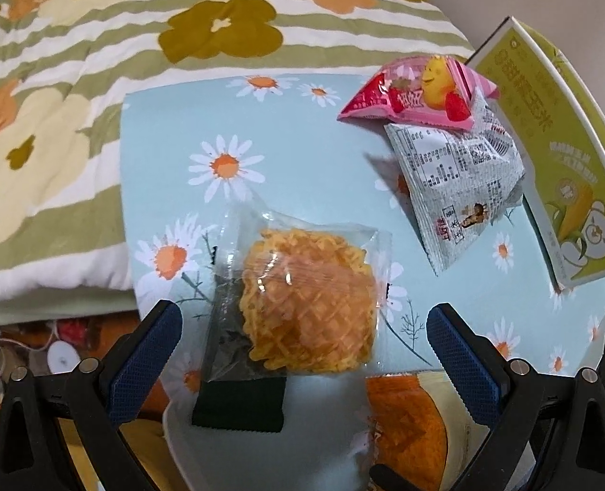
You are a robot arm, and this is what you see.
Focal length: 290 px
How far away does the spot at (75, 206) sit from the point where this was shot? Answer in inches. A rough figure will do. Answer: Close to 12 inches.
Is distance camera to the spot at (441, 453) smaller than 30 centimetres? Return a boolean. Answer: true
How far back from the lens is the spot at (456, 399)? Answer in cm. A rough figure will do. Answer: It's roughly 14 centimetres from the lens.
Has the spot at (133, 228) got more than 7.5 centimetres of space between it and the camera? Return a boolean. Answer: true
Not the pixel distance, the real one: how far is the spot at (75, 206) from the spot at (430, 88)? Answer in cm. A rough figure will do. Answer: approx 41 centimetres
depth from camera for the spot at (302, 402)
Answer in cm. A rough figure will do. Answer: 16 centimetres from the camera.
